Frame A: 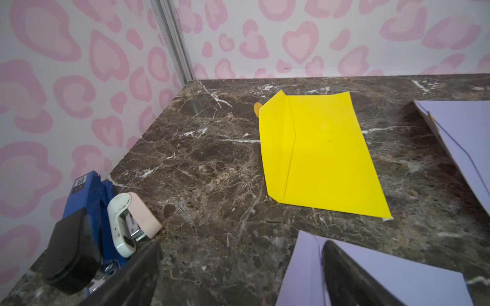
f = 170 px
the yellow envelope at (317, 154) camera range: 231 mm
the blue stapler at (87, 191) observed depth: 197 mm
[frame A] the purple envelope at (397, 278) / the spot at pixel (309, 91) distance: 283 mm
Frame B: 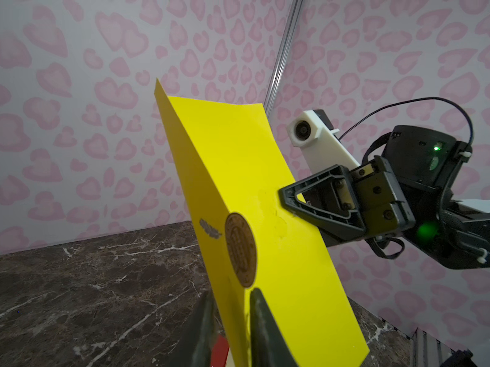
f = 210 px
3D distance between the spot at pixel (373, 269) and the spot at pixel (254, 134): 742 mm
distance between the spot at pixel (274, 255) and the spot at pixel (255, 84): 818 mm
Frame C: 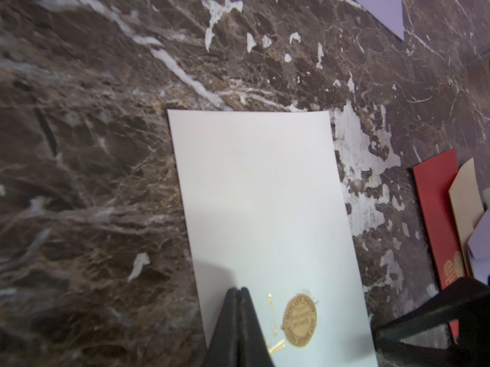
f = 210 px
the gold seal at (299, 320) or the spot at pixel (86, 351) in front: the spot at pixel (86, 351)
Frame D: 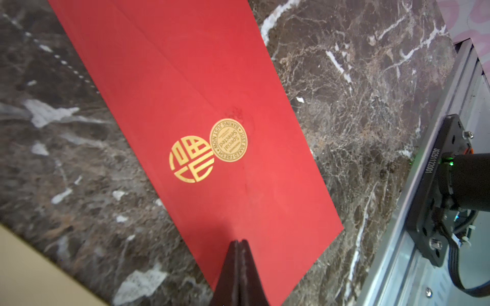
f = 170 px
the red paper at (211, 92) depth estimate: 109 mm
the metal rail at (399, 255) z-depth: 182 mm
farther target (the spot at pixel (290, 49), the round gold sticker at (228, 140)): the spot at pixel (290, 49)
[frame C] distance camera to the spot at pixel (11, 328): 62 mm
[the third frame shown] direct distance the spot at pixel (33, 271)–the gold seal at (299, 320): 123 mm
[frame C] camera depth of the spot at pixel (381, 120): 186 mm
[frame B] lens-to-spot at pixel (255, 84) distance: 836 mm
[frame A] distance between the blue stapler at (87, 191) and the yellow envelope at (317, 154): 286 mm
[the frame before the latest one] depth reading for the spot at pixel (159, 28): 96 mm
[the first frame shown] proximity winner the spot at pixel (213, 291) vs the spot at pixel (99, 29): the spot at pixel (213, 291)
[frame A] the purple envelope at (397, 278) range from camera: 141 mm
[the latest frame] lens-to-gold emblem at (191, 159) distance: 101 mm
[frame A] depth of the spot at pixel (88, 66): 273 mm
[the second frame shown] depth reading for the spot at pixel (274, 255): 135 mm
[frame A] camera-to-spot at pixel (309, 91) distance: 333 mm
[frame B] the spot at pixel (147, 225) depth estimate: 692 mm
